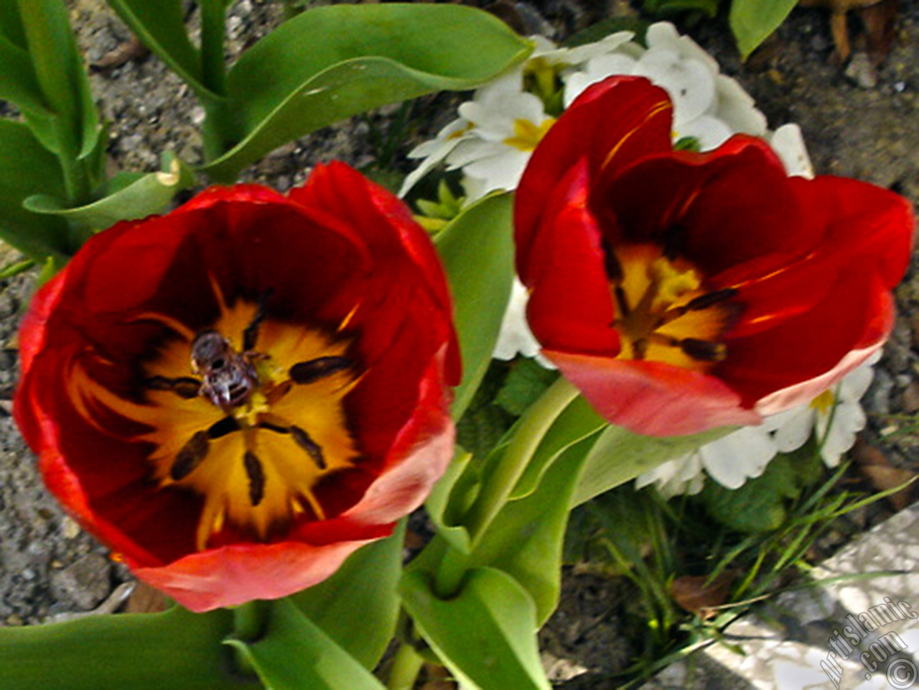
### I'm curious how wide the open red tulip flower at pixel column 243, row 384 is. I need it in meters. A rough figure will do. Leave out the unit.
0.08

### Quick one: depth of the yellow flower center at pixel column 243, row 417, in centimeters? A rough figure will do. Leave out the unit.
31

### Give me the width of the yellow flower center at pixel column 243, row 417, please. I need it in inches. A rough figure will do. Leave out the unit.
2

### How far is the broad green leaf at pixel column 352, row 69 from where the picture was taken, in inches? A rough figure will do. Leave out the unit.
14

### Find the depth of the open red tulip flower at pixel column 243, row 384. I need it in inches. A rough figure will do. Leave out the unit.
11

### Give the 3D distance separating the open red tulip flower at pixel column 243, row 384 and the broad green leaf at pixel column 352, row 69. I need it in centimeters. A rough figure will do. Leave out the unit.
9

